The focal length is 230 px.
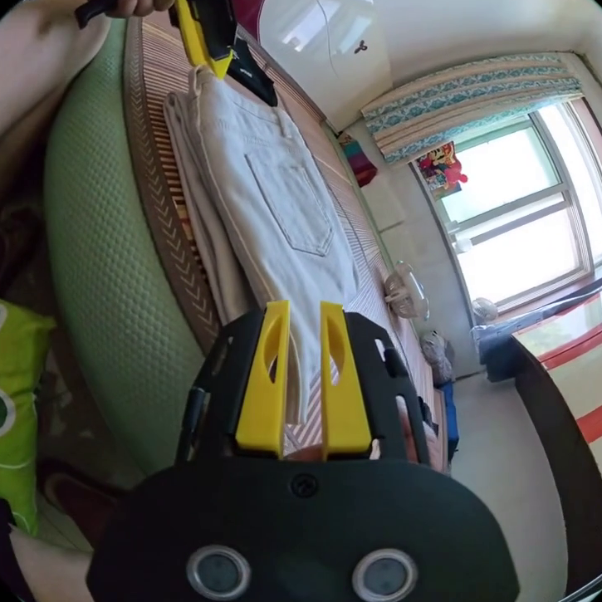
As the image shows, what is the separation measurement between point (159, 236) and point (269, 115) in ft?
1.571

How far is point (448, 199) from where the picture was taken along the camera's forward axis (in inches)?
103.39

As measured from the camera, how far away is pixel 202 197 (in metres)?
0.328

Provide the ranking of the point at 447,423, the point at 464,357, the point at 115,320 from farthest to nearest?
the point at 464,357 > the point at 447,423 > the point at 115,320

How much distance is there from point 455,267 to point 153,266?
318.5 centimetres

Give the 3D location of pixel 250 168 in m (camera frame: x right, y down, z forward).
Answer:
(-0.095, -0.246, 0.388)

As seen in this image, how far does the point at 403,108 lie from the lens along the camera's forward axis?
2134 mm

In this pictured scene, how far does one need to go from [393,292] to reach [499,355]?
194.5 centimetres

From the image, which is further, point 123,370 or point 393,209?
point 393,209

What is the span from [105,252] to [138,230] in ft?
0.179

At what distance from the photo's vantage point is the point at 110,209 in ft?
0.754

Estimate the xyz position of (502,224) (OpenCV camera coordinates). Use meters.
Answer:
(2.809, -1.092, 2.417)

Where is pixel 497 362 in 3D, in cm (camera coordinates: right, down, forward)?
(243.6, 74.5, 219.9)

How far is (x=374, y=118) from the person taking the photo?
2.314 metres

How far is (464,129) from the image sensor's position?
2065 mm

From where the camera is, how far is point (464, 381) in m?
2.749

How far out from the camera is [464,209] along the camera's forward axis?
101.77 inches

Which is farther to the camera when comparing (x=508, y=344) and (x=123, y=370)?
(x=508, y=344)

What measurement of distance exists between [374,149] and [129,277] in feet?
10.668

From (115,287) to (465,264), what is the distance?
3602mm

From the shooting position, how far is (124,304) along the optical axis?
234mm

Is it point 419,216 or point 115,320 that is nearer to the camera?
point 115,320

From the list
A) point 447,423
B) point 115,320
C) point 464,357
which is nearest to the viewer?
point 115,320
